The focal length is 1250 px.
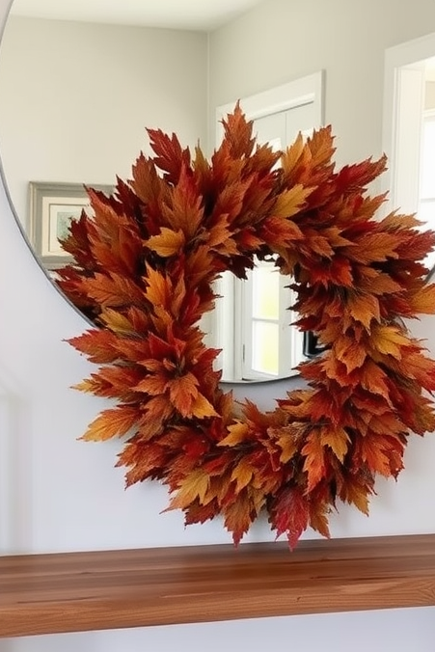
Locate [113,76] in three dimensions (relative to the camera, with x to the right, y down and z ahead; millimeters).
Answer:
(-173, -413, 2143)

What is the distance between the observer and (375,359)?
208 centimetres

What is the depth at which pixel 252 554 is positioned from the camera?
2.17m

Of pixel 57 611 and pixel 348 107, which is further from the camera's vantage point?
pixel 348 107

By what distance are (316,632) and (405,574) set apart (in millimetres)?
395

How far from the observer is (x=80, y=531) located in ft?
7.11

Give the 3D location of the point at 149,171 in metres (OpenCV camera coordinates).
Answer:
(-0.11, -0.25, 2.09)

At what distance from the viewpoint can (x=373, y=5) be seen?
2284 millimetres

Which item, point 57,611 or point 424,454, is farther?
point 424,454

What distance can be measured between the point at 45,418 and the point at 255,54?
721mm

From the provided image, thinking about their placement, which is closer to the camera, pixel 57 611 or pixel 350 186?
pixel 57 611

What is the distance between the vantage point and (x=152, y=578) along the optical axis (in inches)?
76.8

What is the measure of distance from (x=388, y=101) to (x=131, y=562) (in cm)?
94

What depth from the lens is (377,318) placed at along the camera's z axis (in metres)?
2.08

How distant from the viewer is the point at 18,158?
209 cm

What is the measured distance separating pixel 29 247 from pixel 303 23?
0.62 m

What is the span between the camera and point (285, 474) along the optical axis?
2075mm

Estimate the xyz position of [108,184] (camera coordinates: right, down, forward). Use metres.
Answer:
(-0.18, -0.23, 2.12)

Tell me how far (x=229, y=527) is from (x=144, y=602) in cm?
31

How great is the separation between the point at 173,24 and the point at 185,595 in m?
0.97

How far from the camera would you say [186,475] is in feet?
6.72
